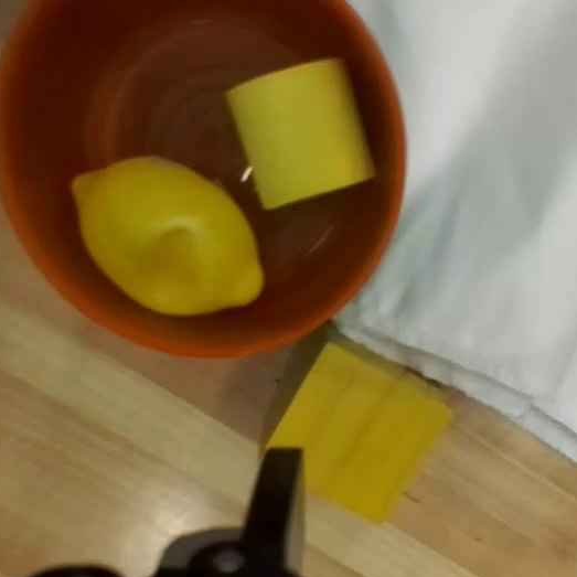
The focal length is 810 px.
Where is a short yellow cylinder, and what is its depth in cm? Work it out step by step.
Location: (303, 135)
Edges: (282, 70), (320, 196)
Apparent size = √((320 - 282)² + (196 - 70)²) = 132 px
Physical size ≈ 3.6 cm
Distance from the camera = focal length × physical size / apparent size = 810 × 3.6 / 132 = 22.1 cm
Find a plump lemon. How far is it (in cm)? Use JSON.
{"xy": [173, 237], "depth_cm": 23.3}
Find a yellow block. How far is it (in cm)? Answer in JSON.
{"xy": [365, 433], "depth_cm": 27.5}
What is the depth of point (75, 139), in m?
0.256
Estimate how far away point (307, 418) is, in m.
0.273
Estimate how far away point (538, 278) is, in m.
0.280
